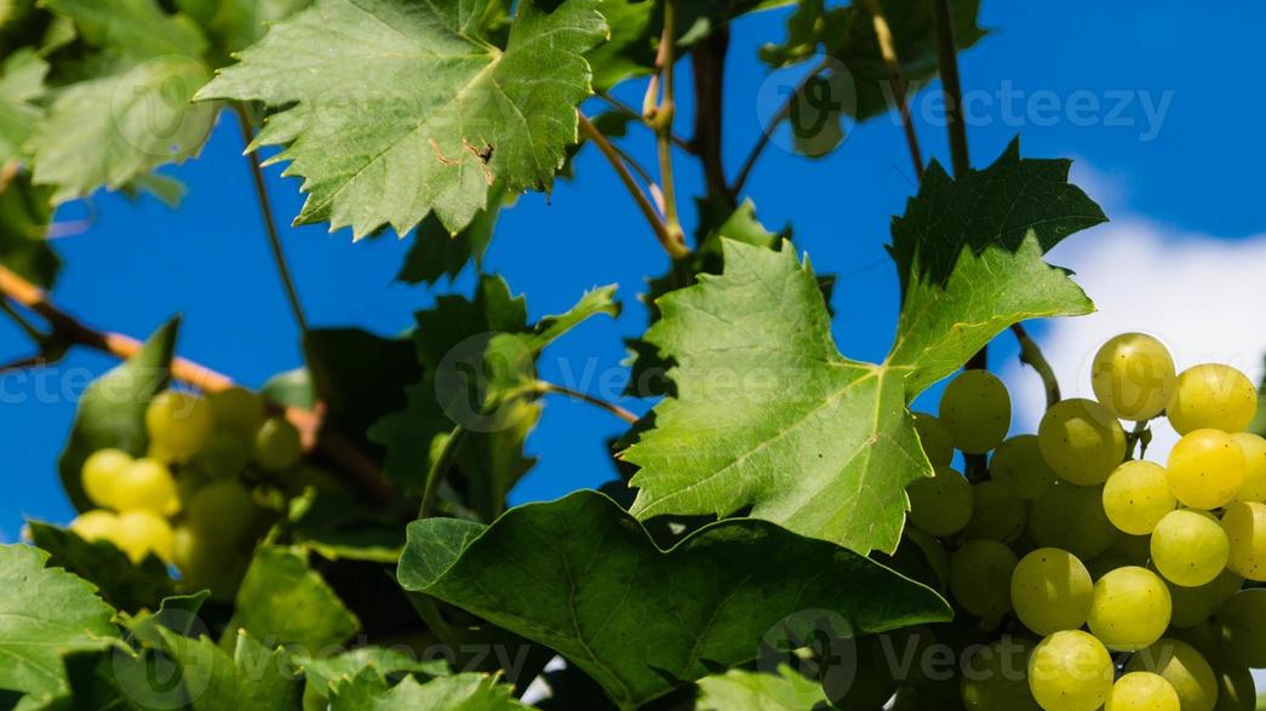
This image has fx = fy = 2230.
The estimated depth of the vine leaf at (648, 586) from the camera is 49.7 cm.
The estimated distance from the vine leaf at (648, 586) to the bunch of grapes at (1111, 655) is 12.1 cm.
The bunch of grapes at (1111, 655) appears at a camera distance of 54.7 cm.
